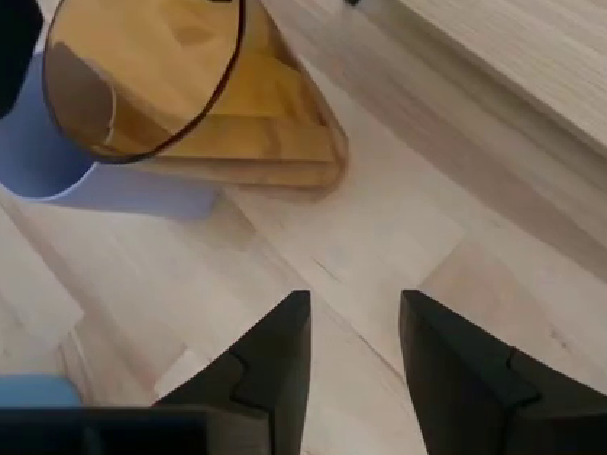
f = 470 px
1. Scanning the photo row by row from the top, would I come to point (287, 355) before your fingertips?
No.
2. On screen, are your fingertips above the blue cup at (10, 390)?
Yes.
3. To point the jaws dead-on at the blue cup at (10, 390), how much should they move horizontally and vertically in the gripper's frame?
Go 20.4 cm left and 14.3 cm down.
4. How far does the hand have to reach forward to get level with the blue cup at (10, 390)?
Around 14.4 cm forward.
